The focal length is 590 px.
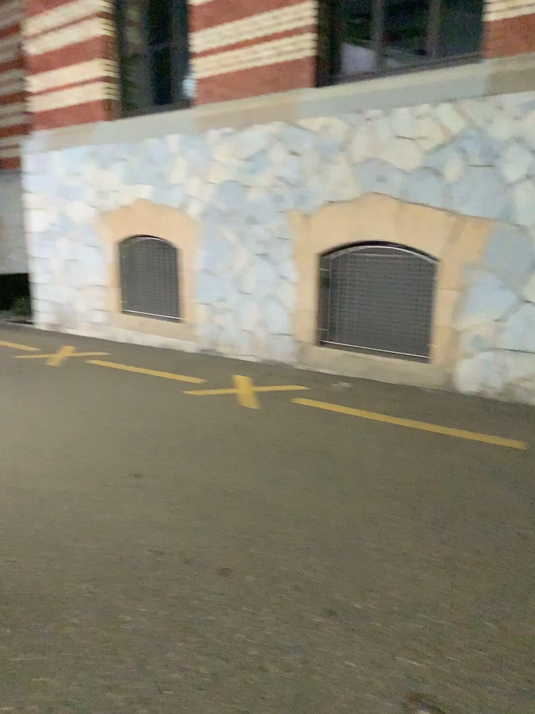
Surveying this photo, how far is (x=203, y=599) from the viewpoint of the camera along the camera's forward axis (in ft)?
8.40

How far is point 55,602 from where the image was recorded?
258cm

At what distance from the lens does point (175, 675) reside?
6.98 ft

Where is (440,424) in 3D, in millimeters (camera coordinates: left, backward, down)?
(-1352, -4602, 581)

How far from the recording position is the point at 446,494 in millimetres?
3465

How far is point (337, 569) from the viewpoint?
275 cm

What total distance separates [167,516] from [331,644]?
133 cm

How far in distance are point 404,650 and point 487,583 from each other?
24.0 inches

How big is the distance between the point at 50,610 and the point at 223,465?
1.60 metres

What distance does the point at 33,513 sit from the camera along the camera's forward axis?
339cm

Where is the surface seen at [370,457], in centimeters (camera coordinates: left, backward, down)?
(-71, -402, 73)

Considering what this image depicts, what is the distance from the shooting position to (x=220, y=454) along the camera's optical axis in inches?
163

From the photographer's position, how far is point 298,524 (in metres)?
3.17

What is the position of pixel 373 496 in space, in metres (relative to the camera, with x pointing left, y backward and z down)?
(-0.62, -3.45, 0.86)

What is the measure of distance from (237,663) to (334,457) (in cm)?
198

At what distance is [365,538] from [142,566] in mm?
1110

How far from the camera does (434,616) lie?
2400 mm
